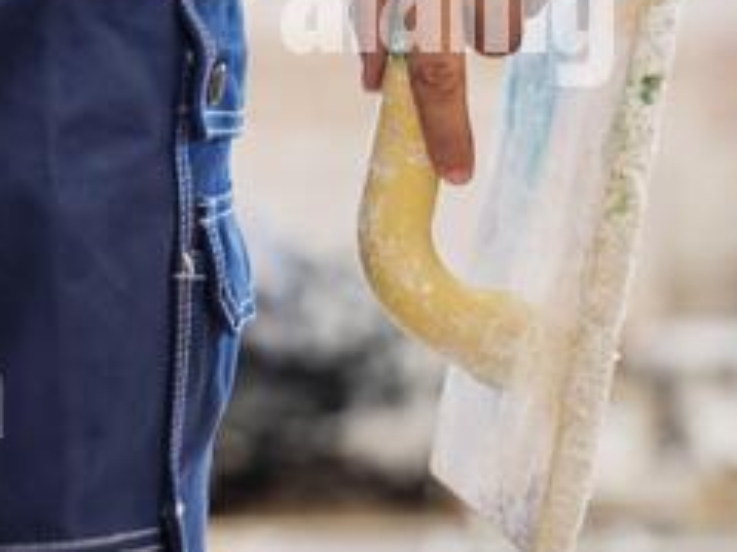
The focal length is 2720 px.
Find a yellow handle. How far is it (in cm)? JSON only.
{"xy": [417, 257], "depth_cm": 91.8}
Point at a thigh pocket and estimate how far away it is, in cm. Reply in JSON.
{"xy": [205, 248], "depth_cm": 87.1}
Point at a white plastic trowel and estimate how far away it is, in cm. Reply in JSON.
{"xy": [556, 168], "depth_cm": 92.4}
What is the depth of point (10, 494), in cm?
83.0
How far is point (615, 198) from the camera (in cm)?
84.6
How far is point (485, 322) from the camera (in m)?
0.91
